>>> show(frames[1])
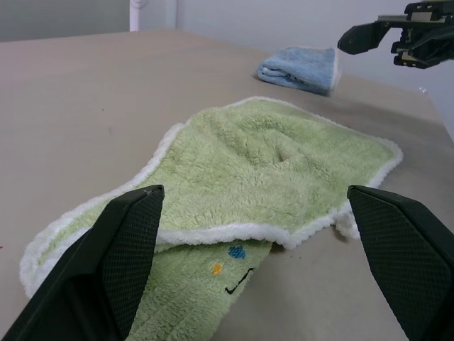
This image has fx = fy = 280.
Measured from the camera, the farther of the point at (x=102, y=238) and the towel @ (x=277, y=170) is the towel @ (x=277, y=170).
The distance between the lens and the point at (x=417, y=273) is 0.067 m.
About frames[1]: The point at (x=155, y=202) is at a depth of 0.097 m.
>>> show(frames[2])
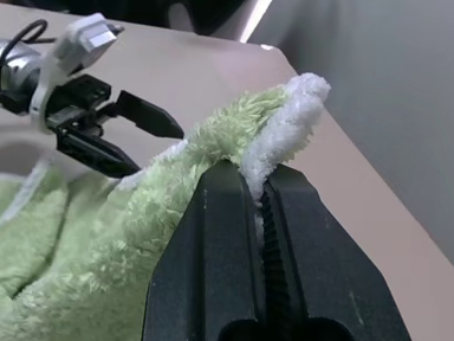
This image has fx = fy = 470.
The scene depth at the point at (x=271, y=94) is 0.098 m.
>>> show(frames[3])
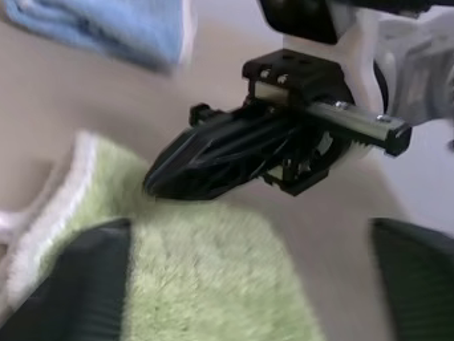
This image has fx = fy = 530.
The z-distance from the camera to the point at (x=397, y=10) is 0.212 m.
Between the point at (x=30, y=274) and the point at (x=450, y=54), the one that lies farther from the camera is the point at (x=450, y=54).
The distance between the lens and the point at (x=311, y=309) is 0.246 m.
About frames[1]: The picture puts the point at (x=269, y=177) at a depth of 0.203 m.
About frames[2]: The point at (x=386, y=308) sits 0.066 m from the camera.
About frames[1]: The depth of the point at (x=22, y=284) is 0.134 m.
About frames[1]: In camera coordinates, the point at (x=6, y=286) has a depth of 0.132 m.
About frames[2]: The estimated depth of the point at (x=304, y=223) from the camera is 0.074 m.
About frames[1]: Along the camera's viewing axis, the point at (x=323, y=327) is 0.140 m out.
